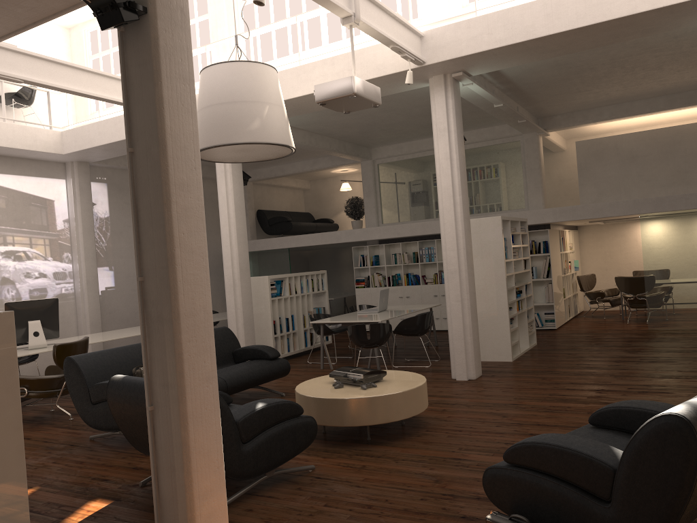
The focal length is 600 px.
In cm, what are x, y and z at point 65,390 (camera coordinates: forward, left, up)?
(933, 437, -199)

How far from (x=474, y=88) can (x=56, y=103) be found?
33.3 feet

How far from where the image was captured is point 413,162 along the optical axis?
17.2 metres

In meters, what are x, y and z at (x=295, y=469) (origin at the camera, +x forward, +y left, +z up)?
(5.89, 0.52, -2.03)

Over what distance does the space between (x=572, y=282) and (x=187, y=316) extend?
1531 cm

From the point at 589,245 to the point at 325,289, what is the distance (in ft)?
29.0

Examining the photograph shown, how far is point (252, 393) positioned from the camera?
33.2ft

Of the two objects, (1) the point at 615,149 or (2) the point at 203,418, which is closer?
(2) the point at 203,418

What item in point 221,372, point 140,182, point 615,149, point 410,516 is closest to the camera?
point 140,182

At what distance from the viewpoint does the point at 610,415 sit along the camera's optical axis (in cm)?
472

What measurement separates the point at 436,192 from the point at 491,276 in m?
6.06

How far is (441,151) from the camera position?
32.4 ft

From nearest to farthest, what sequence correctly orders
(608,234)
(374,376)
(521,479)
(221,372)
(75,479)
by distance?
(521,479) < (75,479) < (374,376) < (221,372) < (608,234)

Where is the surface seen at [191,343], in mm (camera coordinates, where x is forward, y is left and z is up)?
(4404, 1145, -598)

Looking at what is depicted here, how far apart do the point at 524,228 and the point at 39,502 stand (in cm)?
1003

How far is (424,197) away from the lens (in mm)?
17115

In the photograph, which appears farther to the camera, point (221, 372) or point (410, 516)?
point (221, 372)

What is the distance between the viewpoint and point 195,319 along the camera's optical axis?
14.6ft

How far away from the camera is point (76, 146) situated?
13.4 m

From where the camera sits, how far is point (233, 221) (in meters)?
12.2

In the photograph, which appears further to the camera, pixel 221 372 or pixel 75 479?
pixel 221 372

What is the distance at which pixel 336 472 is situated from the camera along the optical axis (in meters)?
5.99

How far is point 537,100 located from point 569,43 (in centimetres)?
476
